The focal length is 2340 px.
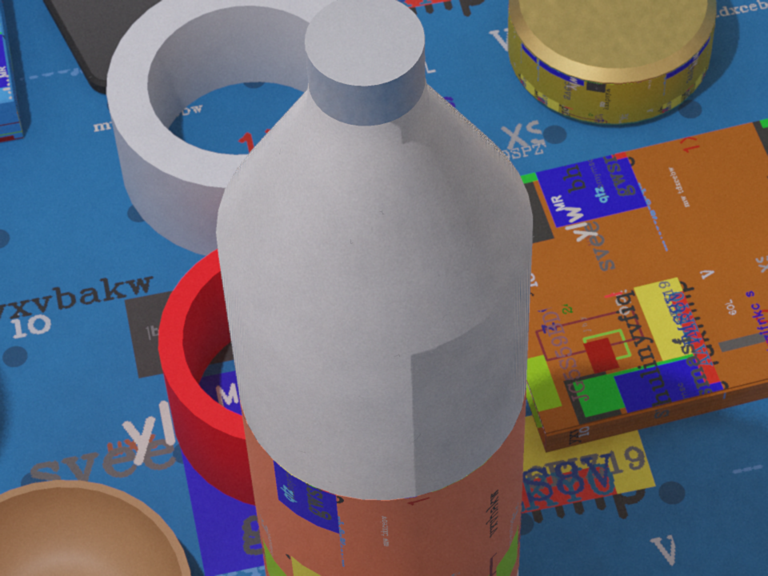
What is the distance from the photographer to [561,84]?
0.946 metres

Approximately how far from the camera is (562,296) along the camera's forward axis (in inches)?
35.41

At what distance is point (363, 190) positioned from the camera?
60.2 centimetres

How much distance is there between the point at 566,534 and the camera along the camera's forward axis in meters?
0.855

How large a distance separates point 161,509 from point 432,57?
0.783 feet

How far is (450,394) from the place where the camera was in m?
0.649

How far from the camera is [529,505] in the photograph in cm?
86.3

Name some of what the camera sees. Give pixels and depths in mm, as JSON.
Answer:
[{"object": "bottle", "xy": [379, 317], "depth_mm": 619}]

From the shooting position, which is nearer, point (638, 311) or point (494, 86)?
point (638, 311)

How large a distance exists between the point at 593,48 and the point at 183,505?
0.248 meters

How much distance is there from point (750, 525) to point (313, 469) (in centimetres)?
23.4

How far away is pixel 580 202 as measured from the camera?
0.924m

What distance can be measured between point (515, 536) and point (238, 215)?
186mm

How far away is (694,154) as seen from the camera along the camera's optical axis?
0.936 m

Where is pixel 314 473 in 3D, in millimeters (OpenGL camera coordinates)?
(-20, -54, -685)

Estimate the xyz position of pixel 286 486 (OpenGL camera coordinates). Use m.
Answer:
(-0.029, -0.060, -0.704)

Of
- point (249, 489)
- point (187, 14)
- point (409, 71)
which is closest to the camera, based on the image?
point (409, 71)

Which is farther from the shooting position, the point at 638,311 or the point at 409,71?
the point at 638,311
